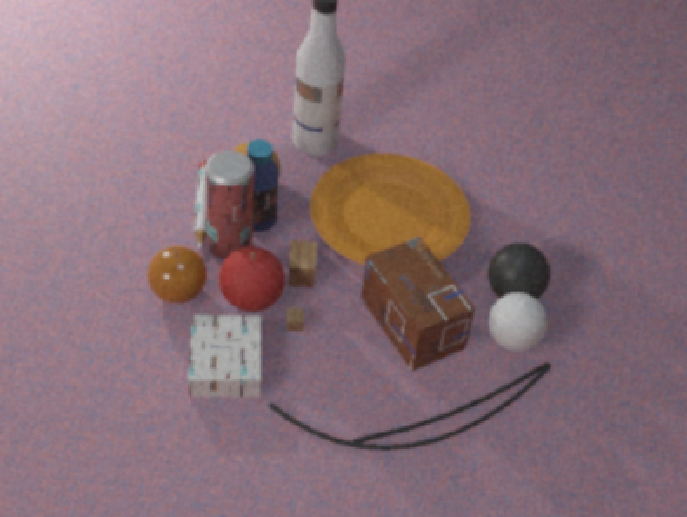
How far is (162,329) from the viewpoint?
4.438 ft

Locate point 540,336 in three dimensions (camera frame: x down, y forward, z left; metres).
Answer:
(0.089, 1.332, -0.222)

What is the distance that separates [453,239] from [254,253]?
0.26 metres

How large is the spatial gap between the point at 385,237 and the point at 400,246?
0.353ft

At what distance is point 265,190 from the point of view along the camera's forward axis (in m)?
1.41

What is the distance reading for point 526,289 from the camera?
1.36m

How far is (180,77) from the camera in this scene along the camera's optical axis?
64.46 inches

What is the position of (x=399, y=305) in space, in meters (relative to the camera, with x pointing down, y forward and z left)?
(0.052, 1.306, -0.061)

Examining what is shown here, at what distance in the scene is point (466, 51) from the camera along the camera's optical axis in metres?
1.73

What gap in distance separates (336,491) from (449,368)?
20.6cm

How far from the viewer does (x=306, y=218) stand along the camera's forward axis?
148.1 centimetres

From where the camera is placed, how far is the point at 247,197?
53.45 inches

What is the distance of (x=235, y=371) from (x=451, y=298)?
0.810 feet

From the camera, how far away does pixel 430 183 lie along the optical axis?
1523 mm

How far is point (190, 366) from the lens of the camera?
4.212 ft

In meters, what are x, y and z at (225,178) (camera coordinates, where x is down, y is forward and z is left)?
(-0.088, 1.328, 0.129)

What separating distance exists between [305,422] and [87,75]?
0.62m
